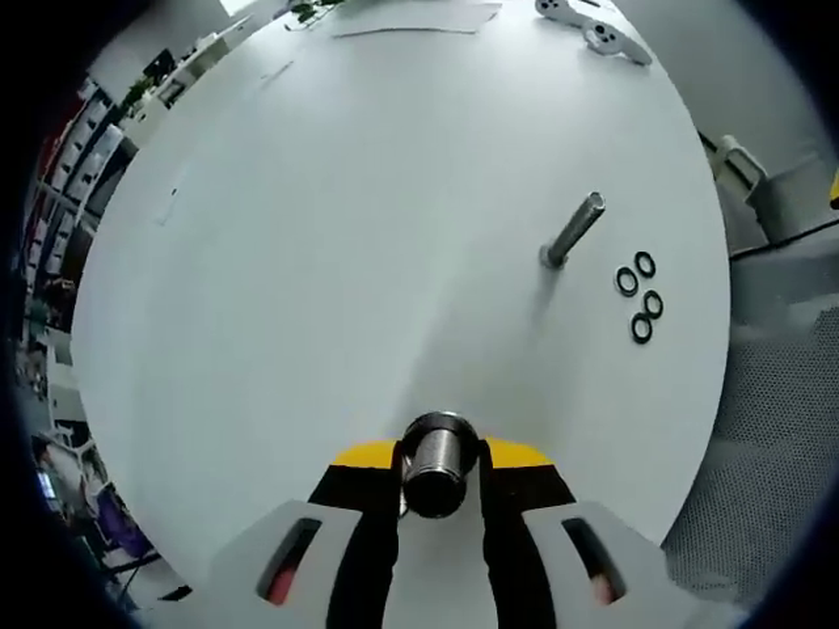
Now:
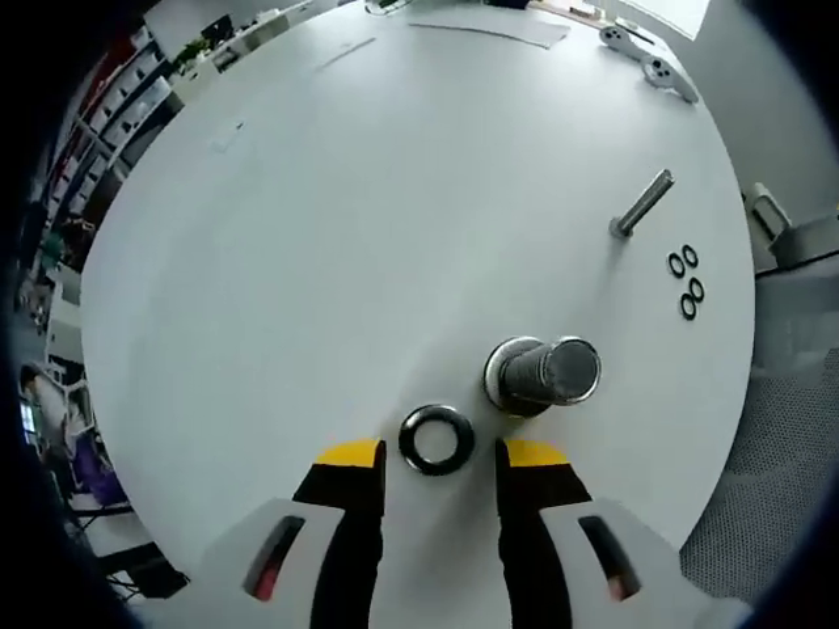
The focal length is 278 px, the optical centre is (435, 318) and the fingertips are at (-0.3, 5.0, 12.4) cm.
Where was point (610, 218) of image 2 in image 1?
[540, 245]
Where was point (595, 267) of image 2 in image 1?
[528, 306]
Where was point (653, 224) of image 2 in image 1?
[596, 239]
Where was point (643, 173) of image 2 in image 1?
[591, 164]
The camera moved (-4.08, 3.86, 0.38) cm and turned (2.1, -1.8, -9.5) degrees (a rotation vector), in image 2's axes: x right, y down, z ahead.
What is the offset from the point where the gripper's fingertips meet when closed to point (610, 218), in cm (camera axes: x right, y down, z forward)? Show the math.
Same point in image 1: (540, 245)
Lens distortion: too large to triangulate
Depth by eye ≈ 15.1 cm
Right of the camera ≈ 11.8 cm
Down from the camera ≈ -6.8 cm
Offset = (right, down, depth) − fingertips = (11.8, -6.8, 15.1) − (-0.3, 5.0, 12.4) = (12.1, -11.8, 2.7) cm
Is that point where the fingertips would close? no
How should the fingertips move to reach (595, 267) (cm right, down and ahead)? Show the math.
Same point in image 1: (528, 306)
Lens distortion: too large to triangulate
Depth by eye ≈ 14.3 cm
Right of the camera ≈ 9.5 cm
Down from the camera ≈ -3.0 cm
Offset = (right, down, depth) − fingertips = (9.5, -3.0, 14.3) − (-0.3, 5.0, 12.4) = (9.8, -8.0, 1.9) cm
Is that point where the fingertips would close? no
